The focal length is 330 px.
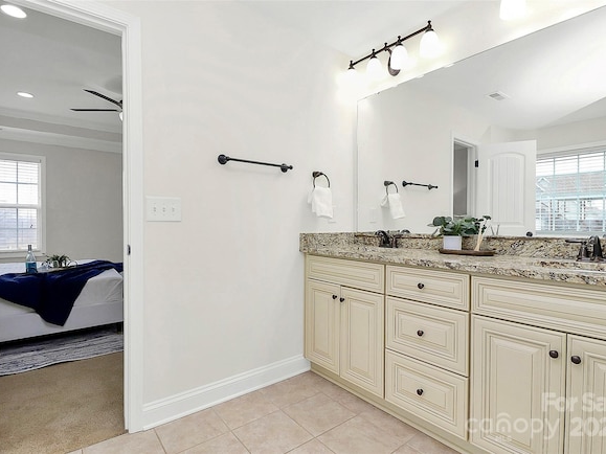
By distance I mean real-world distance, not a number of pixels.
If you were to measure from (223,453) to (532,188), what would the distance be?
1.99 meters

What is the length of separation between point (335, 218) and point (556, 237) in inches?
53.6

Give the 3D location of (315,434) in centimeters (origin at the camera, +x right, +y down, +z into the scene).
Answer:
(6, 103, 161)

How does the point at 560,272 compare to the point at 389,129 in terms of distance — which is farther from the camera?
the point at 389,129

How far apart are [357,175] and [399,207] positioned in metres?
0.44

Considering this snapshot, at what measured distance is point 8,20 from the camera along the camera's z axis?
2320 millimetres

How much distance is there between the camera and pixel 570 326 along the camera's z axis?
42.8 inches

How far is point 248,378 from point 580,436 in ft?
5.33

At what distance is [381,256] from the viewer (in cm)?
172

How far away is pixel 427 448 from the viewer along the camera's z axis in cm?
149

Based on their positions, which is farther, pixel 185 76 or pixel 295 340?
pixel 295 340

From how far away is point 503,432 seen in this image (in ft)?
4.14

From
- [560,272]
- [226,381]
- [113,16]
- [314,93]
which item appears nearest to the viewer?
[560,272]

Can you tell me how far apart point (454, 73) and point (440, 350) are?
1629 millimetres

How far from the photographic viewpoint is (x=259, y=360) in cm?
210

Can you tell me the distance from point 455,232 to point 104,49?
3.00 metres

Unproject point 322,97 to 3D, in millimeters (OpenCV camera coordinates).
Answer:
(148, -945, 2383)

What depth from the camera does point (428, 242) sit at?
216 centimetres

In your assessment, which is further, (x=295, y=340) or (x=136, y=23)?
(x=295, y=340)

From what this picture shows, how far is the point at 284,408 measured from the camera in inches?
72.9

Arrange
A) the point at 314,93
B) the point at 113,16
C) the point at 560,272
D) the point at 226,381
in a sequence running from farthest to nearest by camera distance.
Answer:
the point at 314,93, the point at 226,381, the point at 113,16, the point at 560,272

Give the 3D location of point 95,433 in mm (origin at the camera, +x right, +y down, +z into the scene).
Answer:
(-1024, 1024, 1658)

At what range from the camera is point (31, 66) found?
3.01 metres
